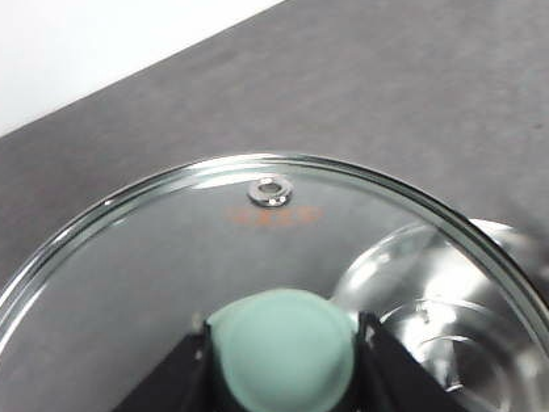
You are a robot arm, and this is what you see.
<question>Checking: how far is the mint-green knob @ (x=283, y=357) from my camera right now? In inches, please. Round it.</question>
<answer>4 inches.</answer>
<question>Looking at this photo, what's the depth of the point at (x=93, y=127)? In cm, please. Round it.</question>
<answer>55 centimeters.</answer>
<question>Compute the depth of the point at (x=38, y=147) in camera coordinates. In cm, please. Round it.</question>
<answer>54 centimeters.</answer>
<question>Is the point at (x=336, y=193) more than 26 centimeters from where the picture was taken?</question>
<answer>Nope.</answer>
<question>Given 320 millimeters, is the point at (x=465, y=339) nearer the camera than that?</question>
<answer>Yep.</answer>
